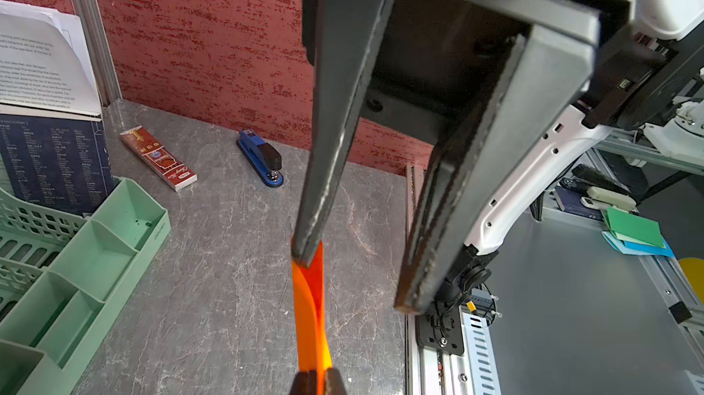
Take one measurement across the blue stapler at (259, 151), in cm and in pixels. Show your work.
True span: about 14.7 cm
Edge pixels: (244, 129), (282, 183)
Span in pixels = sqrt((282 - 244)^2 + (183 - 129)^2) = 66 px
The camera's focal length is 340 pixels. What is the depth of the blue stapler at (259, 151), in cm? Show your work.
Distance from the camera = focal length * true span / span in pixels = 340 * 14.7 / 66 = 75.7 cm
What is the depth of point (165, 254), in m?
0.548
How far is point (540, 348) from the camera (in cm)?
53.8
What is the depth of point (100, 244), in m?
0.487
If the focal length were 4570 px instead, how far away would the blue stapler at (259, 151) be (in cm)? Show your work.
Distance from the camera = focal length * true span / span in pixels = 4570 * 14.7 / 66 = 1017.9 cm
